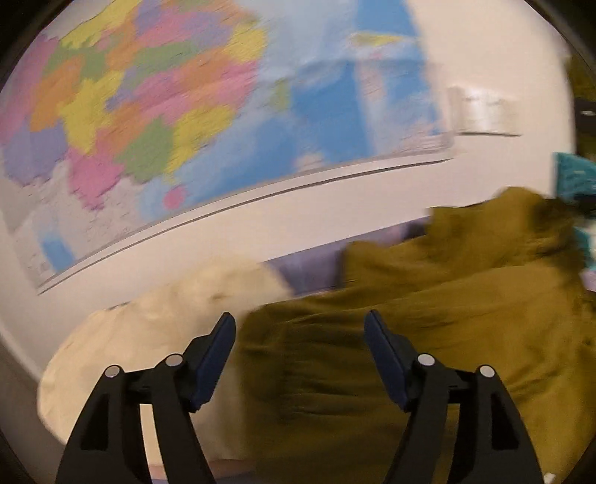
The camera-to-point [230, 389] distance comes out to 17.2 cm.
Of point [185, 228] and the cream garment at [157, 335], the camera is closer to the cream garment at [157, 335].
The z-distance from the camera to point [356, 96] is 23.4 cm.
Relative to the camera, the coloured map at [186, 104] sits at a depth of 21.0 cm.
